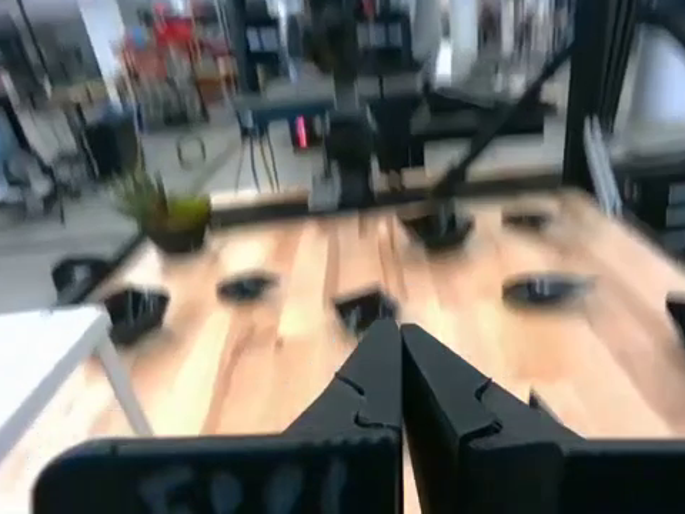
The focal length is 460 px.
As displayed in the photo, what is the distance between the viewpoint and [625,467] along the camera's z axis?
35 millimetres

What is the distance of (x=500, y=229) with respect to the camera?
51.5cm

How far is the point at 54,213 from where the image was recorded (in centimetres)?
330.4

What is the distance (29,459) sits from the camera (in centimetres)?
35.2

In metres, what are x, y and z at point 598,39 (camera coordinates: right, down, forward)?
(0.349, -0.297, 0.612)

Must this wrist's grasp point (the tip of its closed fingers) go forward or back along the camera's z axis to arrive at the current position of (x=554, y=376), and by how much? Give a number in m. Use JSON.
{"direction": "forward", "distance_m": 0.218}

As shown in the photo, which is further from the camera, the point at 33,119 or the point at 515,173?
the point at 33,119

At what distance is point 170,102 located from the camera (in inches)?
150.30

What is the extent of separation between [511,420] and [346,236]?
0.502m

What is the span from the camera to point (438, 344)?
0.090m

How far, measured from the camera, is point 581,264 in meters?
0.431

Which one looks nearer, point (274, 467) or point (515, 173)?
point (274, 467)

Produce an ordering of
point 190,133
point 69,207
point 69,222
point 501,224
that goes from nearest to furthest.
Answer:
point 501,224 → point 69,222 → point 69,207 → point 190,133

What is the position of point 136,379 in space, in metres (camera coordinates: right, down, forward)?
(-0.180, 0.107, 0.408)

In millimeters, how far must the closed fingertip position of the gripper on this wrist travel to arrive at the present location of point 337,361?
281

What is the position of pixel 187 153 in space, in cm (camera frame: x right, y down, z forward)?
(-120.1, -80.4, 364.8)

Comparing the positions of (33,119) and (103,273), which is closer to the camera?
(103,273)

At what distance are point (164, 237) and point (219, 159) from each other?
2.943 metres

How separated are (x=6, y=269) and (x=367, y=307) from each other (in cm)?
293.9

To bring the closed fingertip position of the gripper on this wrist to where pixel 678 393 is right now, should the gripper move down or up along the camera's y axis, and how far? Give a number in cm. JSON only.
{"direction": "down", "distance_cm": 7.1}

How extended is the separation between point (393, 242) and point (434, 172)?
0.201 metres

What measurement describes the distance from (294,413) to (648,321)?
0.938ft

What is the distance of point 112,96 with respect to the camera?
3.693 meters

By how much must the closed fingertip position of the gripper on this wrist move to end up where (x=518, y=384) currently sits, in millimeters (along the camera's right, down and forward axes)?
(112, 72, 218)

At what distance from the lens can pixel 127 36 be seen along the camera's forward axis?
356.7 centimetres

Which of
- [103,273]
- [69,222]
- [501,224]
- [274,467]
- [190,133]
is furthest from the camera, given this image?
[190,133]

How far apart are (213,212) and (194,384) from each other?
36.1 centimetres
